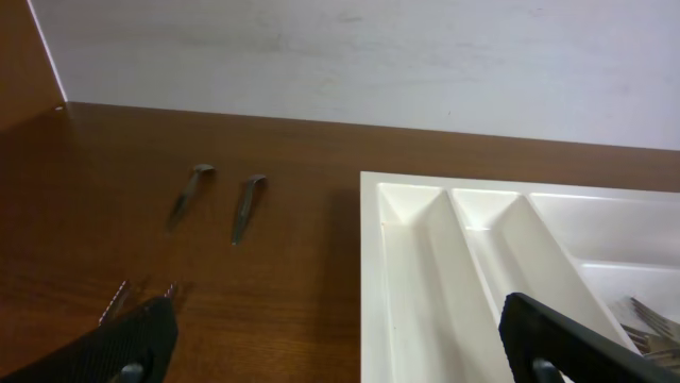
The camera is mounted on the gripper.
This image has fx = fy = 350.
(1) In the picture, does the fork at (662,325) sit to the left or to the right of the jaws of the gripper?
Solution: right
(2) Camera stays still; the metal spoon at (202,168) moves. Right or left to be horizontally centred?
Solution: right
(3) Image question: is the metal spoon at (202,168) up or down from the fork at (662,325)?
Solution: up
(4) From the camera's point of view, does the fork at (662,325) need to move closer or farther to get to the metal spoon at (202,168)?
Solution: farther
